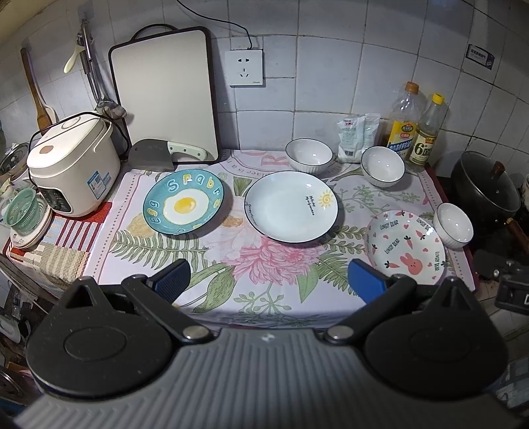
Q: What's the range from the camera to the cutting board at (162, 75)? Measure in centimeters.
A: 49.5
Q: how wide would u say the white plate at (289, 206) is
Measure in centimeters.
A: 20.0
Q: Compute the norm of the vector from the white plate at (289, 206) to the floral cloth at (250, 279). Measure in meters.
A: 0.190
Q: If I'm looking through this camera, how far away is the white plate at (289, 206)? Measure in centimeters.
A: 55.1
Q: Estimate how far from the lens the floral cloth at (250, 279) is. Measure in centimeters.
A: 44.6
